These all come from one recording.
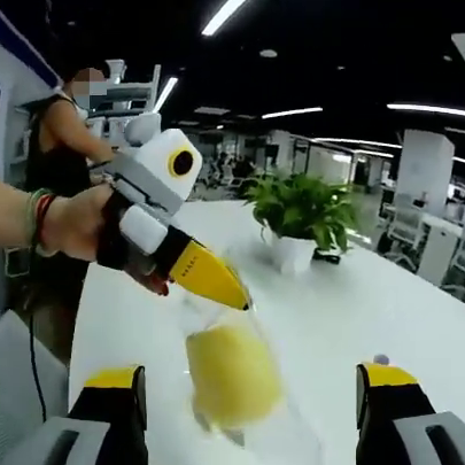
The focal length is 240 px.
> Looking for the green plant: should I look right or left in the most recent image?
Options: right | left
right
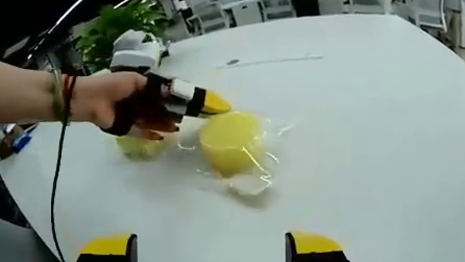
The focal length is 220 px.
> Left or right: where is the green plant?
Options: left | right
left
